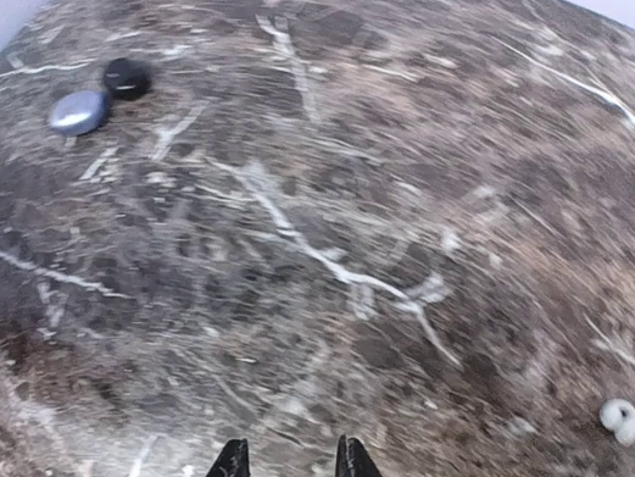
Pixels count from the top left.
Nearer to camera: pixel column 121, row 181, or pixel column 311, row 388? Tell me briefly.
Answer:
The nearer one is pixel column 311, row 388.
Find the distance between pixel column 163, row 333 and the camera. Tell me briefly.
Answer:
I'd say 25.4 centimetres.
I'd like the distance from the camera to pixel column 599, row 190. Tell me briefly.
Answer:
The depth is 25.2 centimetres.
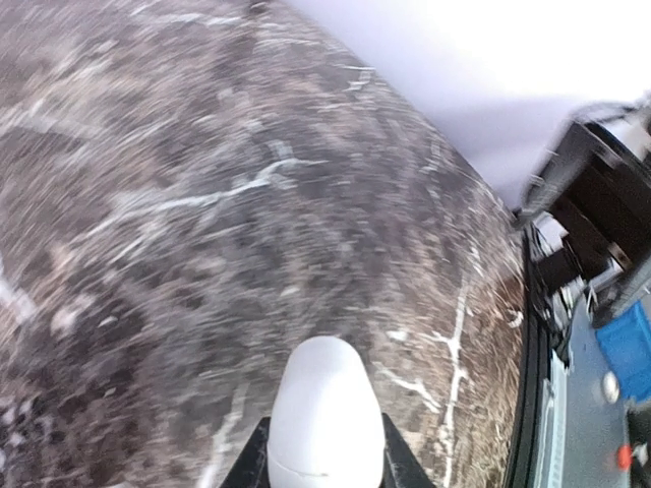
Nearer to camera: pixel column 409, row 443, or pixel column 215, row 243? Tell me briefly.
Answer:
The nearer one is pixel column 409, row 443.
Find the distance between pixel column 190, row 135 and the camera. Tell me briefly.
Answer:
I'd say 24.7 centimetres.
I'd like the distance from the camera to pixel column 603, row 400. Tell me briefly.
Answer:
The depth is 44.5 centimetres.
